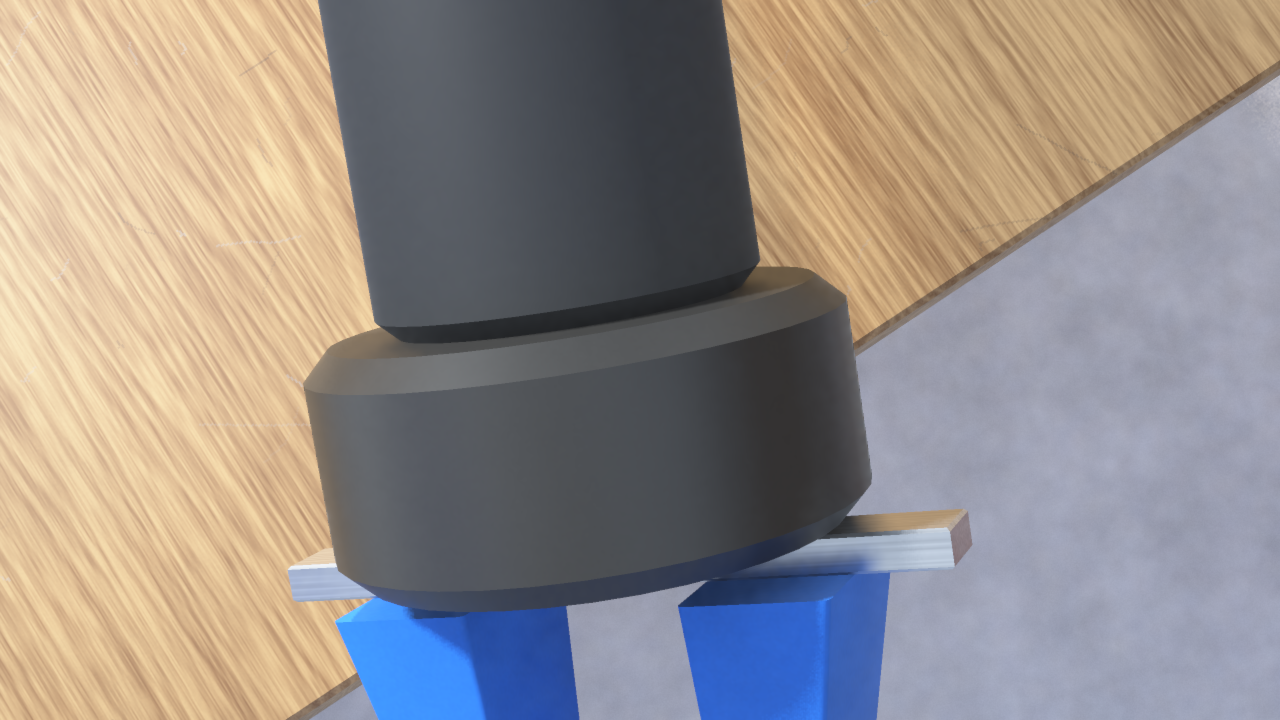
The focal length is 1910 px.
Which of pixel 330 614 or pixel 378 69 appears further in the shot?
pixel 330 614

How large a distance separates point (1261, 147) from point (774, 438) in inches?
46.23

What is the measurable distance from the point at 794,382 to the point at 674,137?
3.7 centimetres

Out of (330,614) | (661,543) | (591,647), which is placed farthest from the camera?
(591,647)

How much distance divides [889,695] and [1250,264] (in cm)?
39.1

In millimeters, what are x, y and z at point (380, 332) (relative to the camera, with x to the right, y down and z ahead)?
(-40, -4, 295)

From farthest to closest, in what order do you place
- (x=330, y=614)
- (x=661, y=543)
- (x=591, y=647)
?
(x=591, y=647)
(x=330, y=614)
(x=661, y=543)

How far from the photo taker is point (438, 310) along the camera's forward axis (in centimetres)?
26.1

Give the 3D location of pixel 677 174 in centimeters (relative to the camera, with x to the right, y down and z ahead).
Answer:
(0.5, -2.5, 26.0)

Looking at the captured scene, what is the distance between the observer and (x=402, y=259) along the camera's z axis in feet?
0.866

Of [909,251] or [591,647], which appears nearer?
[909,251]

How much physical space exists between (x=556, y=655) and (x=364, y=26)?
0.352ft

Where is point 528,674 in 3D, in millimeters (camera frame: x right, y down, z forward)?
(-17, 49, 298)

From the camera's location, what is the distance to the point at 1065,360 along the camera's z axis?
132.0 centimetres

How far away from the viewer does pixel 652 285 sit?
258 mm

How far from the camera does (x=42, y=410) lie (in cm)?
58.6

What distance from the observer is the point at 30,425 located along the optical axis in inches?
23.04

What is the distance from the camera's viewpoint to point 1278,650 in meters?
1.289

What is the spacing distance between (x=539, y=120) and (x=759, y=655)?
0.079 metres

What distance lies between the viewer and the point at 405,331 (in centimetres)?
26.9

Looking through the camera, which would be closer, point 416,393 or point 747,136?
point 416,393

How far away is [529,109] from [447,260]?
0.077 ft

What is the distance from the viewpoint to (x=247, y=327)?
589mm
